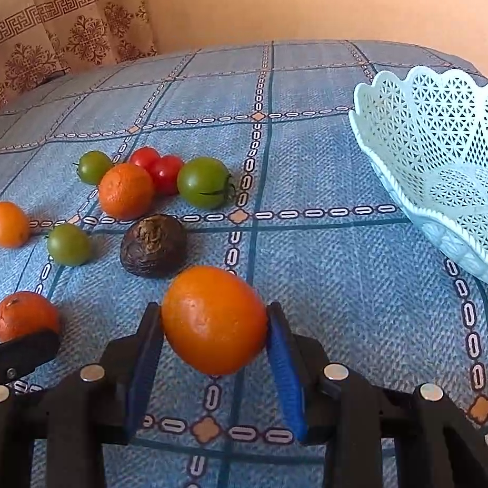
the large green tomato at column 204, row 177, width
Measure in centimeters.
3.3 cm
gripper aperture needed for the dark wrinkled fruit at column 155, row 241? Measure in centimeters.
3.8 cm
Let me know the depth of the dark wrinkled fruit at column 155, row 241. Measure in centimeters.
17.4 cm
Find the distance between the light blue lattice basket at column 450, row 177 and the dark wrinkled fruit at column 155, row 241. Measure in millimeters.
202 mm
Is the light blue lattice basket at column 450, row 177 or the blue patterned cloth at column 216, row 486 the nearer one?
The blue patterned cloth
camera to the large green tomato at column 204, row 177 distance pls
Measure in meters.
0.197 m
